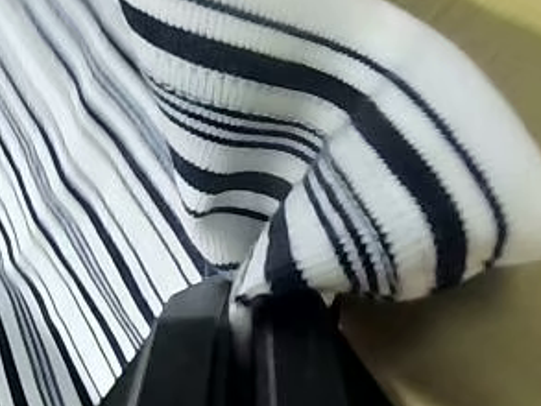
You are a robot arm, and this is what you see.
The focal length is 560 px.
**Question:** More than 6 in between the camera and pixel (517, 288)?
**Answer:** Nope.

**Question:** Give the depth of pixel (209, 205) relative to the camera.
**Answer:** Somewhere near 9.7 cm.

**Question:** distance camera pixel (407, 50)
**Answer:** About 7.5 cm.

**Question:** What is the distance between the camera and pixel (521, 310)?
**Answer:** It's roughly 7.4 cm from the lens.

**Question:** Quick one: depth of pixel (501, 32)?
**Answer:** Maybe 7.8 cm.

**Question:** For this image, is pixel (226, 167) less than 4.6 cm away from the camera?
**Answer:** Nope.

